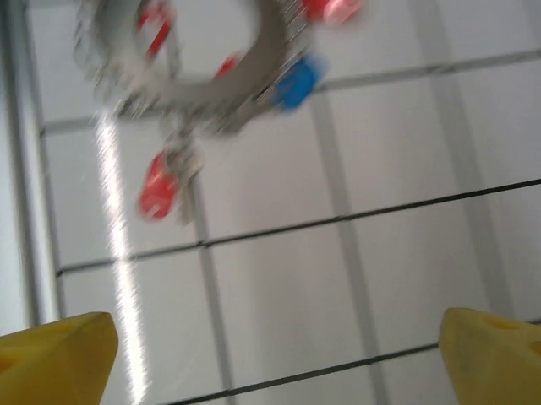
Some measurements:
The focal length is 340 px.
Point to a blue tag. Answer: (x=296, y=82)
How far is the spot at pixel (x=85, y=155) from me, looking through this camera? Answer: Approximately 23.1 centimeters.
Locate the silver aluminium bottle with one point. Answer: I can't spot any silver aluminium bottle.
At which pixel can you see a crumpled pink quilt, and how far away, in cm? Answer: I can't see the crumpled pink quilt here.
